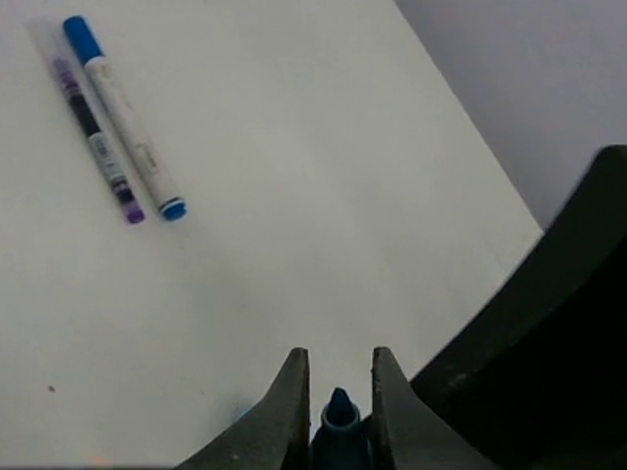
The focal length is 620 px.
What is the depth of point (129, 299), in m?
0.35
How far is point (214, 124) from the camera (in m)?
0.45
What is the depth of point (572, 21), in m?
0.67
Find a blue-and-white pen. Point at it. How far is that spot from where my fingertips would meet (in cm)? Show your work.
Where the fingertips would meet: at (341, 362), depth ≈ 14.9 cm
Blue-and-white pen: at (170, 203), depth ≈ 37.7 cm
Ahead = object depth − fingertip depth = 37.7 − 14.9 = 22.8 cm
Right of the fingertips ≈ -10.7 cm
Down from the fingertips ≈ -6.9 cm
Straight-line distance = √(ahead² + right² + down²) = √(22.8² + (-10.7)² + (-6.9)²) = 26.1 cm
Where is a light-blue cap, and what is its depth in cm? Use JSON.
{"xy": [82, 40], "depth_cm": 38.4}
